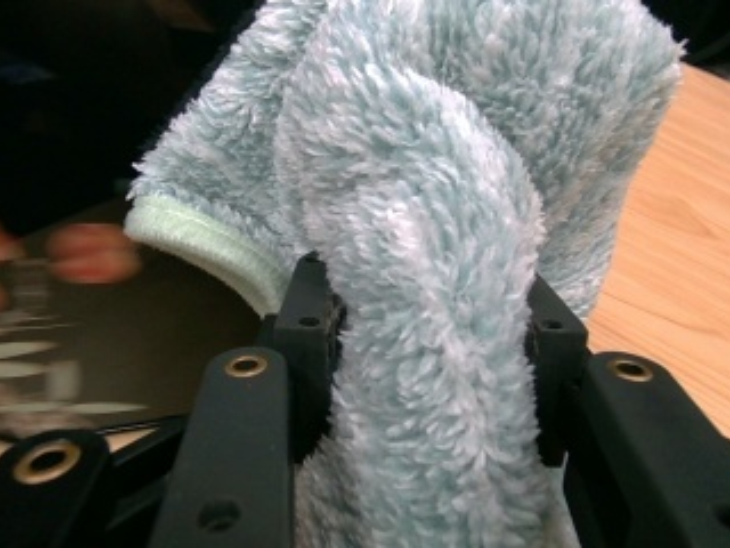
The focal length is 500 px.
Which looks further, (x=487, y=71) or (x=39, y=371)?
(x=39, y=371)

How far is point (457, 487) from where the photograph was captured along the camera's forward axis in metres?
0.073

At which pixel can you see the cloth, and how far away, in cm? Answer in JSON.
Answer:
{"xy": [423, 227], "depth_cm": 7.9}

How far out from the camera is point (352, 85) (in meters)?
0.080

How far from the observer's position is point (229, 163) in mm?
94

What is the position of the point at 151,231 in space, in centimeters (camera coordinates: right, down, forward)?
(-4.0, -0.8, 9.3)

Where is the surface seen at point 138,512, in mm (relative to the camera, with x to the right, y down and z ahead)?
(-28, 30, 62)

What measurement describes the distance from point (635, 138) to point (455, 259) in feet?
0.148

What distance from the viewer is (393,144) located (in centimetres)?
8.2

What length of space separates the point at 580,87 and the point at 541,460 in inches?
2.44

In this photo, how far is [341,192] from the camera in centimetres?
8.6

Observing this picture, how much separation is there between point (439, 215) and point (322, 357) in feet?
0.094

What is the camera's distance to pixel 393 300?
0.259 feet

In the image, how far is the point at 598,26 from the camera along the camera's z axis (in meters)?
0.080

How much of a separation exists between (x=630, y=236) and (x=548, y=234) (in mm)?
174

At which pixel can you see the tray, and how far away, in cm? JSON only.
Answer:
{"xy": [35, 332], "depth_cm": 13.1}

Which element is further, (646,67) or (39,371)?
(39,371)

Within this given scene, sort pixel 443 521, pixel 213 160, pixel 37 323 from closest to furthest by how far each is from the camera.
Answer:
pixel 443 521, pixel 213 160, pixel 37 323

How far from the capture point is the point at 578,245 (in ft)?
0.352
